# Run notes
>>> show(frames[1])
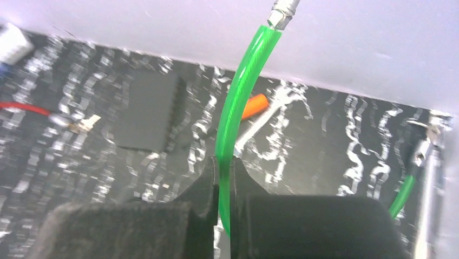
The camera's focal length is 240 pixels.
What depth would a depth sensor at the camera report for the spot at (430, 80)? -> 33.8 centimetres
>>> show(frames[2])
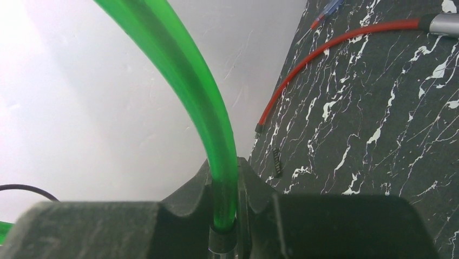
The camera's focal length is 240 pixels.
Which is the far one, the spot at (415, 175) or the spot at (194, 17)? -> the spot at (194, 17)
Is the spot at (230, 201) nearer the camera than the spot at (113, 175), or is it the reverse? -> the spot at (230, 201)
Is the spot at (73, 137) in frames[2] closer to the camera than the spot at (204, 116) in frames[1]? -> nope
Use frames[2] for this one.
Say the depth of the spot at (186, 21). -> 63.8 centimetres
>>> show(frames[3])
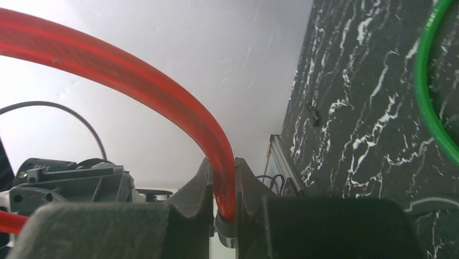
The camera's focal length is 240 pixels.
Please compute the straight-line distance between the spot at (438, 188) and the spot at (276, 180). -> 55.9 centimetres
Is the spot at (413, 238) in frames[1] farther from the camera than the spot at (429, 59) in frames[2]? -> yep
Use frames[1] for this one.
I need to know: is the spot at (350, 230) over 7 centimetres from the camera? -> nope
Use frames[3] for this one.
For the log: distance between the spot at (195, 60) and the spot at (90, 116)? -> 40.2 centimetres
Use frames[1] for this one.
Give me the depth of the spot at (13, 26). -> 60.7 centimetres
